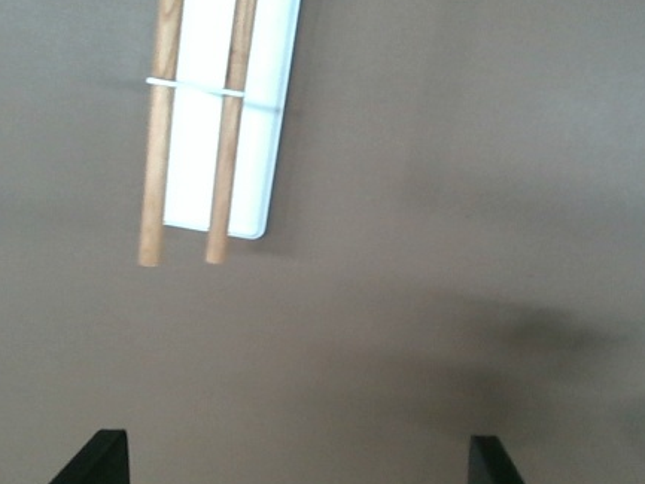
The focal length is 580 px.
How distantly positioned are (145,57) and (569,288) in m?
0.423

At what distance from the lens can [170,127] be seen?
0.372 meters

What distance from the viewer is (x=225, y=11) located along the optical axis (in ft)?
1.547

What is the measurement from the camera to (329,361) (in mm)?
540

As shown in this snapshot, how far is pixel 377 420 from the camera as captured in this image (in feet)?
1.812

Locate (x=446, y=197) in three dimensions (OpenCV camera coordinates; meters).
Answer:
(0.109, -0.039, 0.505)

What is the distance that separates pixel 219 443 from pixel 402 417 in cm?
17.9

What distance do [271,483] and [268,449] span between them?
1.50 inches

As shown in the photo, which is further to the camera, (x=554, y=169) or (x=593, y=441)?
(x=593, y=441)

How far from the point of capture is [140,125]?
1.628 feet

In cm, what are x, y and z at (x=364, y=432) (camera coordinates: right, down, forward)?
(4.0, 18.5, 55.5)

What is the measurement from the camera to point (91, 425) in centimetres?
55.8

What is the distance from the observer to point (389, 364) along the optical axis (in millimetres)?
540

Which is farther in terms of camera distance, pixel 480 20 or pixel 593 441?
pixel 593 441

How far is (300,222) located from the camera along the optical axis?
51.2 cm

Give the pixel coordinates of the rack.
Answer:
[246,81]

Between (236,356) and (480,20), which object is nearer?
(480,20)

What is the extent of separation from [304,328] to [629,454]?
13.61 inches
